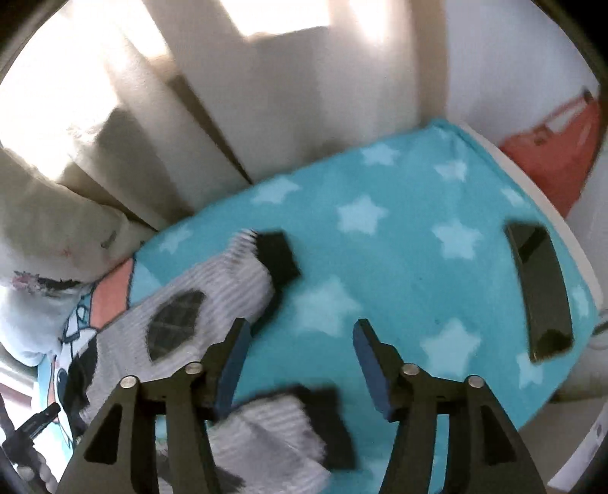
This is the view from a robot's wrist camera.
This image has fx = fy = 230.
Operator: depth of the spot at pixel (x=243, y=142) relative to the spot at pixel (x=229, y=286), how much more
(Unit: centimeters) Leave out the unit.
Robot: 7.1
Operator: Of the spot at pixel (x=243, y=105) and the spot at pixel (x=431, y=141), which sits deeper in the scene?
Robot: spot at pixel (x=431, y=141)
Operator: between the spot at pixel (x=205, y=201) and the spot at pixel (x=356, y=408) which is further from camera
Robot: spot at pixel (x=205, y=201)
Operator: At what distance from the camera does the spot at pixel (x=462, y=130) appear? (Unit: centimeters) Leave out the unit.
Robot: 26.2
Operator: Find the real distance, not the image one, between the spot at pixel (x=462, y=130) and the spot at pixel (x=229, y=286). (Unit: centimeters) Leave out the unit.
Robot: 39.9
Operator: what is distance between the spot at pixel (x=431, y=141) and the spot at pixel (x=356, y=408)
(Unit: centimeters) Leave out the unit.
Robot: 34.9
